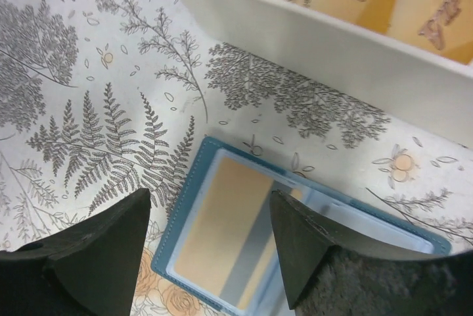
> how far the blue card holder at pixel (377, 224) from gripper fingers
~0.105 m
